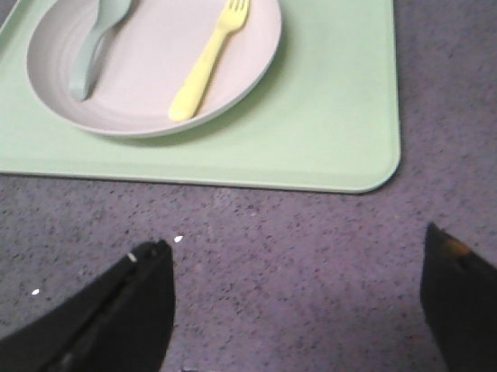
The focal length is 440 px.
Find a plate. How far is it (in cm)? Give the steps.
Location: (147, 58)
Endpoints: (32, 85), (277, 3)
Span in pixels = sqrt((277 - 32)^2 + (85 - 3)^2) = 258 px
Actual span: about 21.8 cm
Depth = focal length * actual span / span in pixels = 440 * 21.8 / 258 = 37.2 cm
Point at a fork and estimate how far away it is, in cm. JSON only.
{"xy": [231, 20], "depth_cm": 42.1}
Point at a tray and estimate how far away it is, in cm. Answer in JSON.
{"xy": [316, 128], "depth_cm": 35.6}
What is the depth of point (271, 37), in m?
0.389
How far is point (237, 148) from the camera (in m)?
0.352
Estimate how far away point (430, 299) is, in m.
0.109
